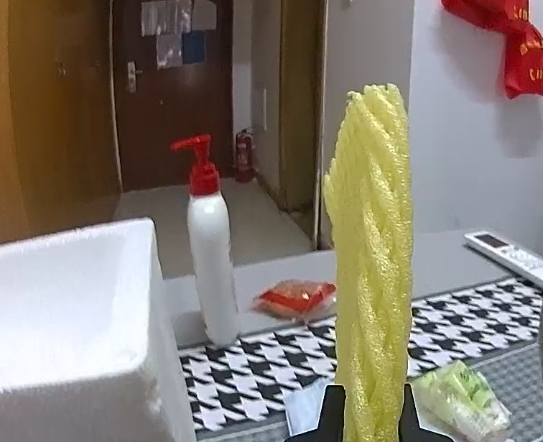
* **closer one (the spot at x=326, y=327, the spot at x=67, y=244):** spot at x=67, y=244
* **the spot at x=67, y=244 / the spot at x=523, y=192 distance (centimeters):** 174.5
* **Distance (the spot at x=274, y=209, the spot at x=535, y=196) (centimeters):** 185.8
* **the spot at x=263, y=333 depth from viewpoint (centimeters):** 44.1
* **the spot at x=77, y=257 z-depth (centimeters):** 28.8
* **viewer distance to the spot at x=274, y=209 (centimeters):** 313.4
